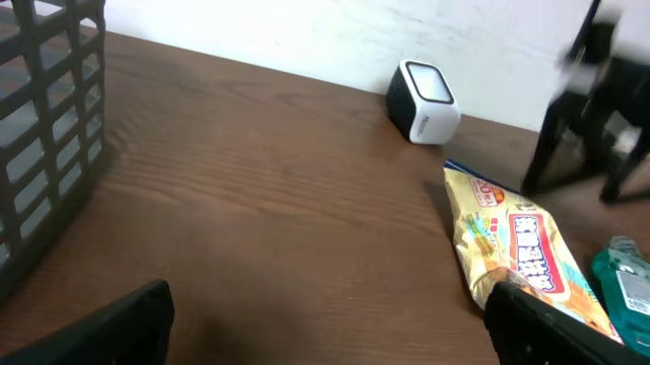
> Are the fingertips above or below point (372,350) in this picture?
Above
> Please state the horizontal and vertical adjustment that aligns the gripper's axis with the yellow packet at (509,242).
Right by 7.1 in, then down by 4.8 in
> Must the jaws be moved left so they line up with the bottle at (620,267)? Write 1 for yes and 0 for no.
0
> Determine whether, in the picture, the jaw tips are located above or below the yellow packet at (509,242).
Below
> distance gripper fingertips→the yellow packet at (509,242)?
About 11.4 in
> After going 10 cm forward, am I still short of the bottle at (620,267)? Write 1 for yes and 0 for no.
1
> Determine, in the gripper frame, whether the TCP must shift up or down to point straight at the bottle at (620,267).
Down
